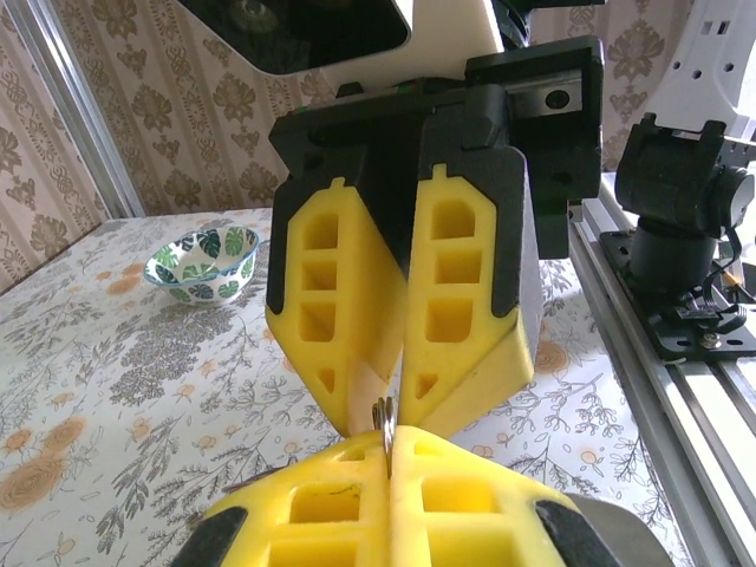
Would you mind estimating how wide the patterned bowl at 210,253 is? About 11.9 cm
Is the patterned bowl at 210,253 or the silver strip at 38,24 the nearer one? The patterned bowl
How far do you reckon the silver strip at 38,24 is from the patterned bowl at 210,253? About 44.4 cm
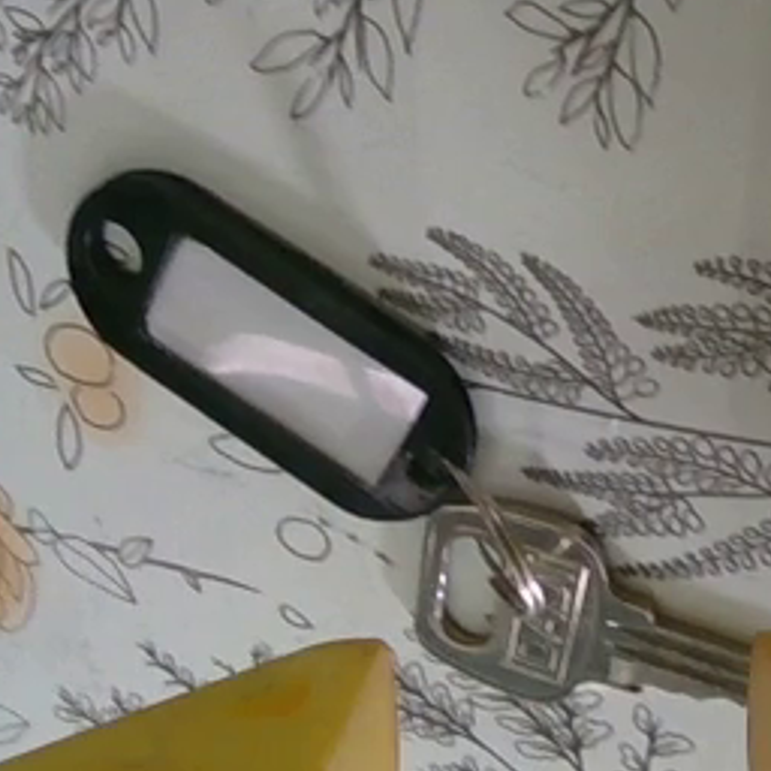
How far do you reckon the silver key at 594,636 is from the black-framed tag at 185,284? About 5.6 cm
